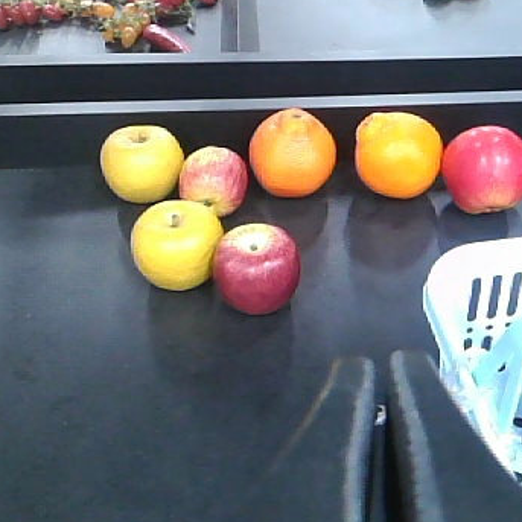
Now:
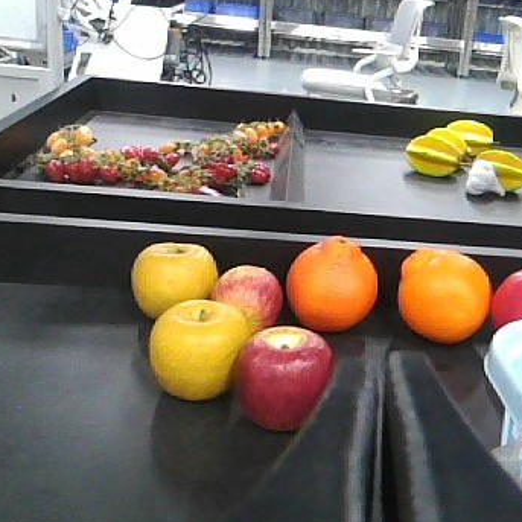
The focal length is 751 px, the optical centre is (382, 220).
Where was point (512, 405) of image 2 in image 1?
[444, 349]
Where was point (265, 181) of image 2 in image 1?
[215, 1]
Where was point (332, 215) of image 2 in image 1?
[286, 65]
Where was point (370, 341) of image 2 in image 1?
[332, 201]
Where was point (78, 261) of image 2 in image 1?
[46, 145]
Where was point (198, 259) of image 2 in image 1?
[161, 145]
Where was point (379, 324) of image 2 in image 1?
[340, 183]
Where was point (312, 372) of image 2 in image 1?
[280, 271]
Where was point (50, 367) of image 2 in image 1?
[46, 267]
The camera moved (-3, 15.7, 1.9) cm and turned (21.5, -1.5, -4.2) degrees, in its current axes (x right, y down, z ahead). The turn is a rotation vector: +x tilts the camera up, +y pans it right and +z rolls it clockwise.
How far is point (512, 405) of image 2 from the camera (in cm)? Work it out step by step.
Same point in image 1: (444, 349)
Lens distortion: small
With the camera's turn undone = (444, 349) rotated by (-21.5, 1.5, 4.2) degrees = (453, 682)
Parallax in y = 682 - 405 = 277 px
Pixels from centre = 682 - 220 = 462 px
Depth = (focal length × move down - pixels from centre × move ahead) / parallax = (751 × 15.7 - 462 × 1.9) / 277 = (11790.7 - 877.8) / 277 = 10912.9 / 277 = 39.4 cm
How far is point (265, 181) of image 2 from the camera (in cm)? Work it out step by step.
Same point in image 1: (215, 1)
Lens distortion: small
With the camera's turn undone = (215, 1) rotated by (-21.5, 1.5, 4.2) degrees = (247, 279)
Parallax in y = 279 - 181 = 98 px
Pixels from centre = 279 - 220 = 59 px
Depth = (focal length × move down - pixels from centre × move ahead) / parallax = (751 × 15.7 - 59 × 1.9) / 98 = (11790.7 - 112.1) / 98 = 11678.6 / 98 = 119.2 cm
